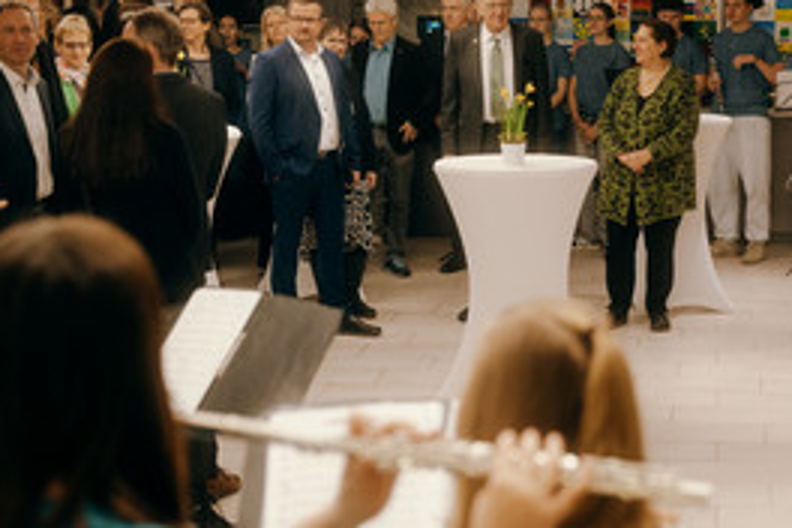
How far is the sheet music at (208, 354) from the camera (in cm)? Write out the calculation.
Opposite edges: (243, 289), (175, 410)
True span ≈ 24.2 cm
Span in the image = √((243 - 175)² + (410 - 289)²) = 139 px
Focal length ≈ 1530 px
Depth = focal length · true span / span in the image = 1530 · 24.2 / 139 = 266.4 cm
